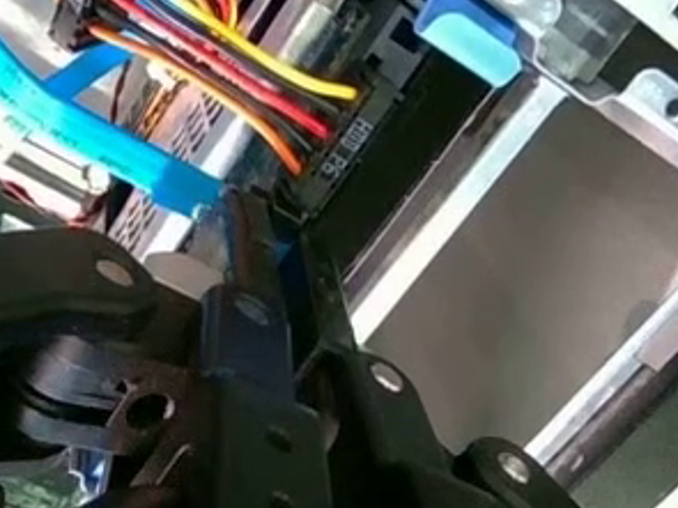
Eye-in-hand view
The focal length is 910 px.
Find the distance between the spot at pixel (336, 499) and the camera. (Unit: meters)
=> 0.113
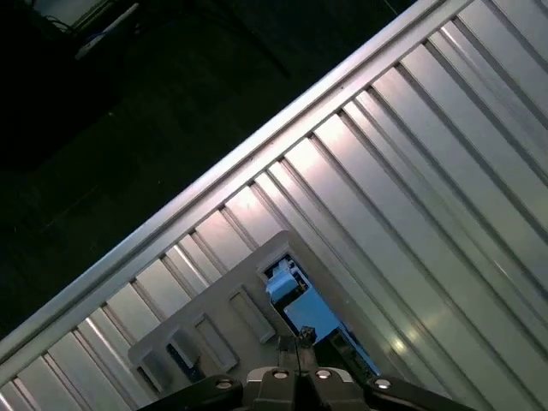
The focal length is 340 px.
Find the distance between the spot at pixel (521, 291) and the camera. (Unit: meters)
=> 0.345
